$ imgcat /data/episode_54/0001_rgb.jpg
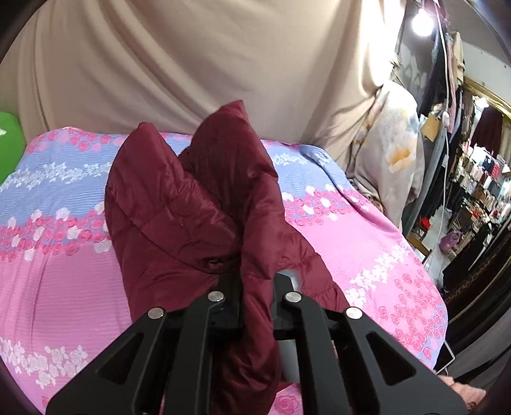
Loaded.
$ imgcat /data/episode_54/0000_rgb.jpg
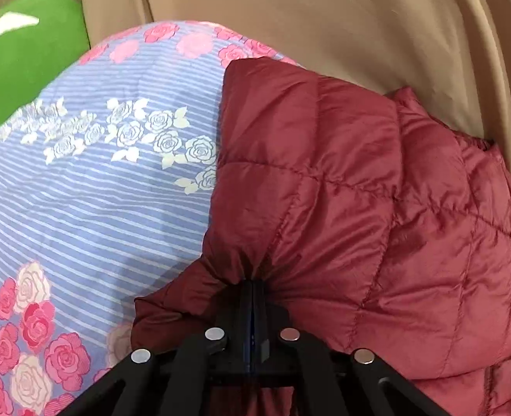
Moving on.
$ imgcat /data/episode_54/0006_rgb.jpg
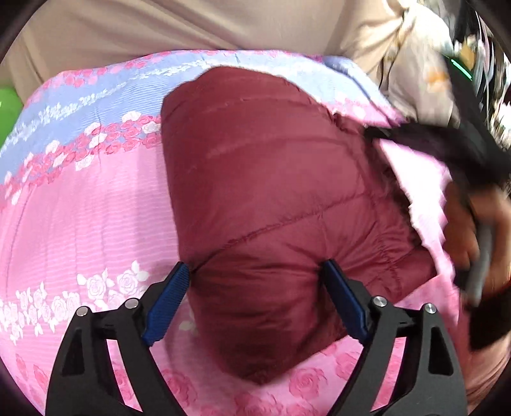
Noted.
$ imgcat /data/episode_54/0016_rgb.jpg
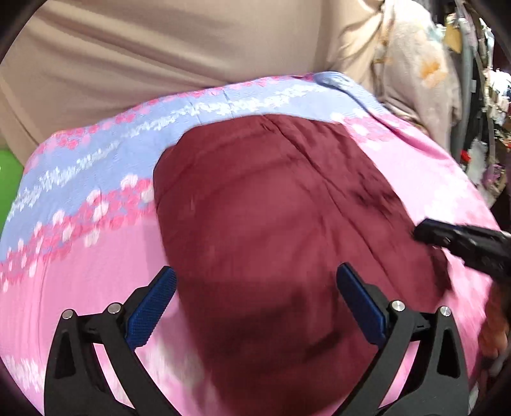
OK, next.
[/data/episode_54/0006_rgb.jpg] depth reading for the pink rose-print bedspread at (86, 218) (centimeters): 16.6
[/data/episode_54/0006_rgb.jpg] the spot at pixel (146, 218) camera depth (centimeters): 18.0
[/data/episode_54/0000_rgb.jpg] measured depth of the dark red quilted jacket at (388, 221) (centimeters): 11.9
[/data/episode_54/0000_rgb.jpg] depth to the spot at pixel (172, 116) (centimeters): 16.5
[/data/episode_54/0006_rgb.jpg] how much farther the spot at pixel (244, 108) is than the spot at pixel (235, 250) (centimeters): 4.9
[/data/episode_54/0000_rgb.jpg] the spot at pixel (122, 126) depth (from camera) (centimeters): 15.4
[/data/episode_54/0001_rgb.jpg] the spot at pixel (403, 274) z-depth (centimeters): 44.3
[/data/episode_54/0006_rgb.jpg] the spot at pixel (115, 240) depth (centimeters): 15.9
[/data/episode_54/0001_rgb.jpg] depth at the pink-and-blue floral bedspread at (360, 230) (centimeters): 55.3
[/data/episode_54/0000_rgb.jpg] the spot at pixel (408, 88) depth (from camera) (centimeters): 20.1
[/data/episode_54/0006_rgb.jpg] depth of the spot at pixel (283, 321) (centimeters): 9.3
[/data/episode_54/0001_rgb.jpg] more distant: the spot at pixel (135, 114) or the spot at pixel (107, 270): spot at pixel (135, 114)
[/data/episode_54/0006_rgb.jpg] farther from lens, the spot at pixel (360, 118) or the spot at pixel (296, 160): spot at pixel (360, 118)
